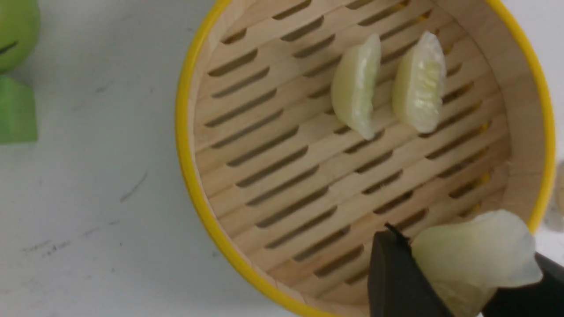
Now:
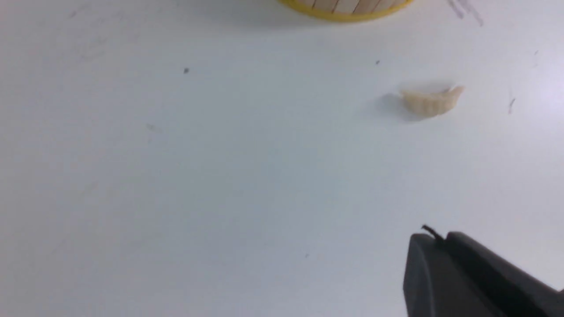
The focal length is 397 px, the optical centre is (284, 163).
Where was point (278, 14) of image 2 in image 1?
[241, 282]
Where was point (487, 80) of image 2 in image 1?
out of view
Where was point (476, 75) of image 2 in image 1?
out of view
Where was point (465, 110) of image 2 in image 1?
out of view
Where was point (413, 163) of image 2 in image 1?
out of view
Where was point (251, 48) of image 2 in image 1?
out of view
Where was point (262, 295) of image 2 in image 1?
out of view
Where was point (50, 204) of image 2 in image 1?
out of view
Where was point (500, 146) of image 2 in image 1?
out of view
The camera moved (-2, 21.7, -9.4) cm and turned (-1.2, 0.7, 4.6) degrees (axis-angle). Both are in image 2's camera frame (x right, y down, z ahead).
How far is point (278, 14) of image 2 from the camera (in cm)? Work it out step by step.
Same point in image 1: (241, 282)
Lens distortion: small
Without the rotation = (241, 282) rotated by (1.2, -0.7, -4.6) degrees = (246, 276)
Disparity in y = 276 - 14 = 262 px
Pixels from centre = 276 - 163 = 113 px
Depth = (focal length * move down - pixels from centre * move ahead) / disparity = (397 * 21.7 - 113 * (-9.4)) / 262 = (8614.9 - (-1062.2)) / 262 = 9677.1 / 262 = 36.9 cm
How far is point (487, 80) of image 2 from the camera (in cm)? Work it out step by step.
Same point in image 1: out of view, so can't triangulate
Depth ≈ 38.9 cm
